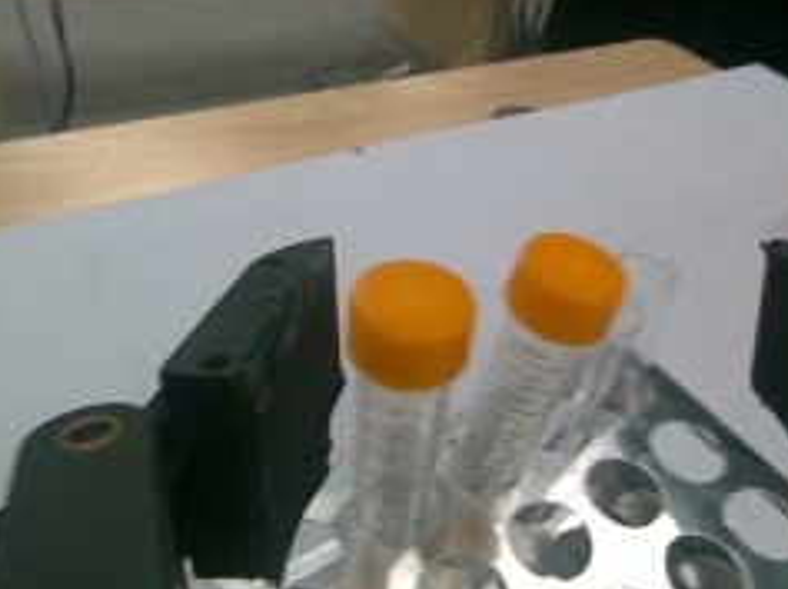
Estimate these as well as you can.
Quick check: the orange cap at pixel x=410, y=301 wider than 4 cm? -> Nope
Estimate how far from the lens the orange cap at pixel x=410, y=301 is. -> Somewhere near 11.4 cm.
